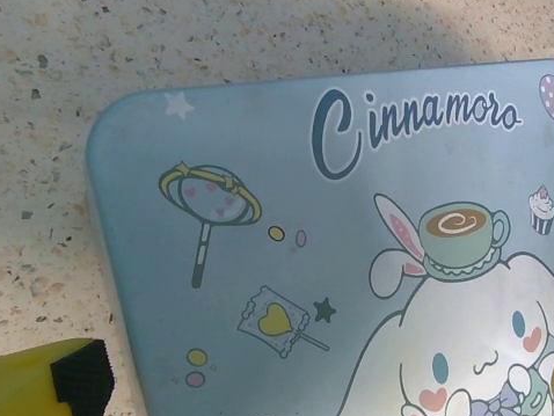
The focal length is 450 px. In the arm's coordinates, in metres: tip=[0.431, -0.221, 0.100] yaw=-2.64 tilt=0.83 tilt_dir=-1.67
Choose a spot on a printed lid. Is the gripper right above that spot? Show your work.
Printed lid: pixel (345, 269)
Spot straight below the gripper: (305, 357)
Gap right in the image ~ 0.010 m
Gap up in the image ~ 0.021 m
Image right, in the arm's axes = (cos(yaw), sin(yaw)) = (cos(-2.64), sin(-2.64)) = (-0.877, -0.481)
Image up, in the arm's axes = (-sin(yaw), cos(yaw)) = (0.481, -0.877)
Move = gap right * image right + gap up * image up = 0.010 * (-0.877, -0.481) + 0.021 * (0.481, -0.877) = (0.001, -0.023) m
Goal = tip + move = (0.431, -0.221) + (0.001, -0.023) = (0.432, -0.244) m
Distance to move = sqrt(0.001**2 + (-0.023)**2) = 0.023 m
Lined up (within 0.02 m)? 0.023 >= 0.02, so no
